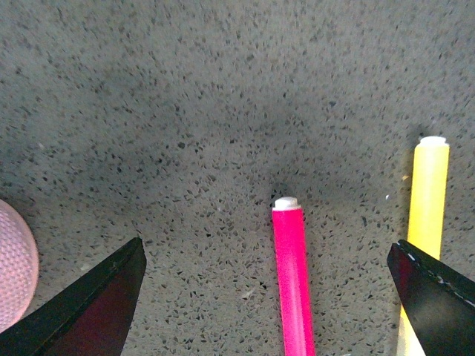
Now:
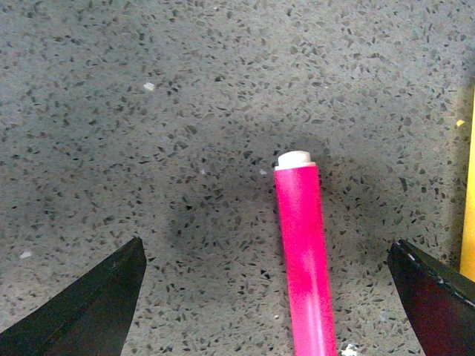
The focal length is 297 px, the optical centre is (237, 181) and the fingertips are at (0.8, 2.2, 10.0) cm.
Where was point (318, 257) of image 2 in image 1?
[301, 273]
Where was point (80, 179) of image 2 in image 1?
[128, 212]
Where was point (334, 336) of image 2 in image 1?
[312, 331]
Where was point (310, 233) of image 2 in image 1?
[296, 255]
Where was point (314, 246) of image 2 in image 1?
[299, 265]
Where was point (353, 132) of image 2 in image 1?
[329, 182]
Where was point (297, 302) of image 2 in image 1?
[286, 306]
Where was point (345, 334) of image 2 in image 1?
[320, 330]
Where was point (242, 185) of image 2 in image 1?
[248, 220]
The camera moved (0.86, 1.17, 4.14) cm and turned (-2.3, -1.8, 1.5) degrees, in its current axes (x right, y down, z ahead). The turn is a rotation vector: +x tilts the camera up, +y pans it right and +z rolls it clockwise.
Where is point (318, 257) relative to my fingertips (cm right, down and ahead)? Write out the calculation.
In image 1: (301, 273)
Lens distortion: small
With the camera's turn undone = (301, 273) rotated by (2.3, 1.8, -1.5) degrees = (312, 259)
Disparity in x = 312 − 318 = -6 px, too small to triangulate
Depth ≈ 9.8 cm
Right of the camera = (x − centre x) × depth ÷ focal length = (318 − 237) × 9.8 ÷ 297 = 2.7 cm
Down from the camera = (y − centre y) × depth ÷ focal length = (257 − 181) × 9.8 ÷ 297 = 2.5 cm
From the fingertips = (right, down, depth) − fingertips = (2.7, 2.5, 9.8) − (0.8, 2.2, 10.0) = (1.9, 0.3, -0.2) cm
If I closed now, would that point be between the fingertips? yes
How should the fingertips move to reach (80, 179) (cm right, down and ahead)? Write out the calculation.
In image 1: (128, 212)
Lens distortion: small
With the camera's turn undone = (128, 212) rotated by (2.3, 1.8, -1.5) degrees = (140, 202)
Disparity in x = 140 − 80 = 60 px
Pixels from centre = 140 − 237 = -97 px
Depth = (focal length × move right − pixels from centre × move ahead) ÷ disparity = (297 × 0.86 − (-97) × 4.14) ÷ 60 = (255.42 − (-401.58)) ÷ 60 = 657 ÷ 60 = 10.9 cm
Right of the camera = (x − centre x) × depth ÷ focal length = (80 − 237) × 10.9 ÷ 297 = -5.8 cm
Down from the camera = (y − centre y) × depth ÷ focal length = (179 − 181) × 10.9 ÷ 297 = -0.1 cm
From the fingertips = (right, down, depth) − fingertips = (-5.8, -0.1, 10.9) − (0.8, 2.2, 10.0) = (-6.6, -2.3, 0.9) cm
If I closed now, would that point be between the fingertips? no
